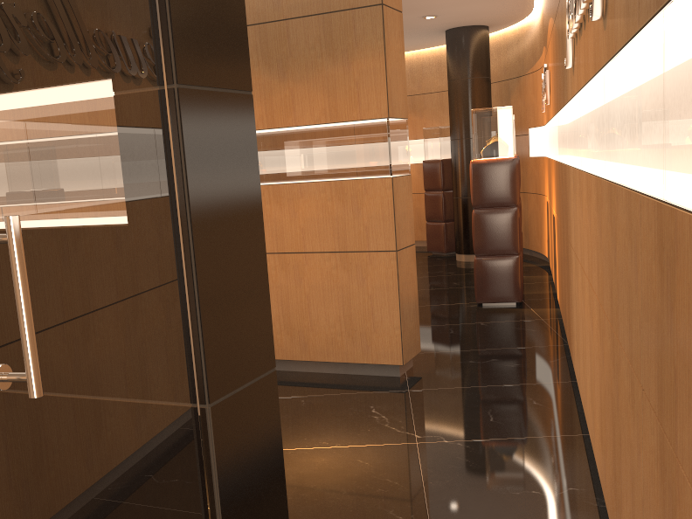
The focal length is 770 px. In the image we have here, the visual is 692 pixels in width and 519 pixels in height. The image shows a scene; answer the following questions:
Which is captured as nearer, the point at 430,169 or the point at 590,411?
the point at 590,411

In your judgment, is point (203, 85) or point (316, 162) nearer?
point (203, 85)

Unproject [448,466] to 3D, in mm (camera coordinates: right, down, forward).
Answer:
(528, 1063, 3959)

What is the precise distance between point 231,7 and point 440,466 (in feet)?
8.50

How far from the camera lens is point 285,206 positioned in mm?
5754

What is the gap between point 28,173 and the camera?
1.46 meters

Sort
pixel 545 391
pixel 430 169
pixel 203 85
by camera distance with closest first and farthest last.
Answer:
pixel 203 85 < pixel 545 391 < pixel 430 169

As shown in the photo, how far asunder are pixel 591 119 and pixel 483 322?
4.01 metres

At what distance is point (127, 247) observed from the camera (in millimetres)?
1806

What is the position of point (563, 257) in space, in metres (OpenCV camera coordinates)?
(1.71, -0.02, 6.12)

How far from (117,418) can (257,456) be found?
754 millimetres

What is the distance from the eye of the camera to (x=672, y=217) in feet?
5.18

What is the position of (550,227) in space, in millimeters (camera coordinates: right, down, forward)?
(2439, -379, 9327)

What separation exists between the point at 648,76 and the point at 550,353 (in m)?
4.40

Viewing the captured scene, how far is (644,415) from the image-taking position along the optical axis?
2037mm

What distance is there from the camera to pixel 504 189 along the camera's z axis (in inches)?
306

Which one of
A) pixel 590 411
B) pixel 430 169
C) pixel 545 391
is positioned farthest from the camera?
pixel 430 169

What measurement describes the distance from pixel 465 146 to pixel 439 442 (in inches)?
293

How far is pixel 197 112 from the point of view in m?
2.13

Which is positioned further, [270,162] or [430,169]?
[430,169]

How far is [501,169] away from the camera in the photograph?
7.76 metres

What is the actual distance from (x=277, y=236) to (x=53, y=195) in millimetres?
4283

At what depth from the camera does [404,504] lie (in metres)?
3.55
